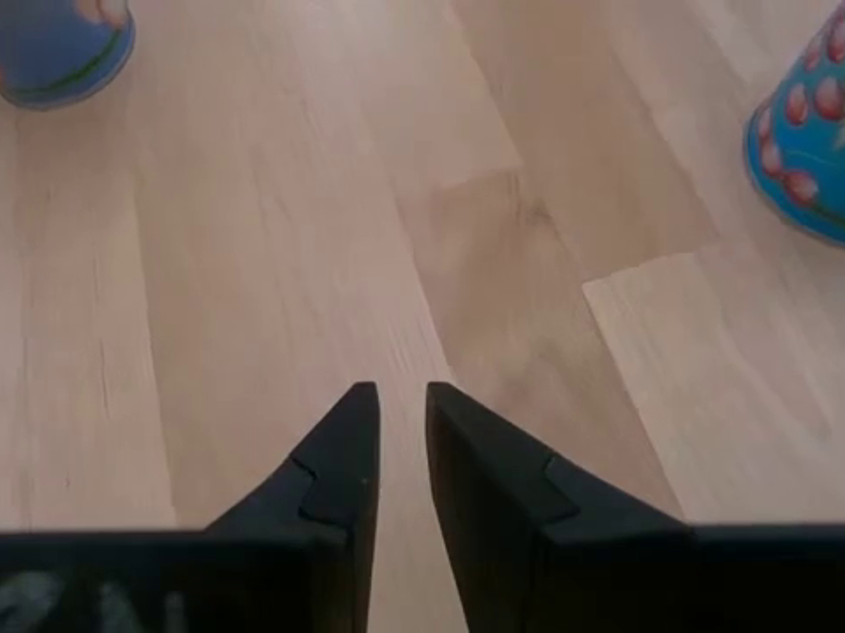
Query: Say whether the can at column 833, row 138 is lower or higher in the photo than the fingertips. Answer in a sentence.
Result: In the photo, the can at column 833, row 138 appears higher than the fingertips.
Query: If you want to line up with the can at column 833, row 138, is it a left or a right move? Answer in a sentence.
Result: Aligning the TCP with the can at column 833, row 138 requires a shift to the right.
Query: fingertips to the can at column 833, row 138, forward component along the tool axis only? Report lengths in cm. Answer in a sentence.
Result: Moving straight along its axis, the tool tip reaches the level of the can at column 833, row 138 after 6.4 cm.
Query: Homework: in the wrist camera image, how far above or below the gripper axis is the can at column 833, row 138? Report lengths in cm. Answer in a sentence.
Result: The up/down offset of the can at column 833, row 138 from the tool axis, in the end effector's frame, is 4.7 cm up.
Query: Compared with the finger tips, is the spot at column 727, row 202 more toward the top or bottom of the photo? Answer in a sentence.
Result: The spot at column 727, row 202 is closer to the top edge than the finger tips.
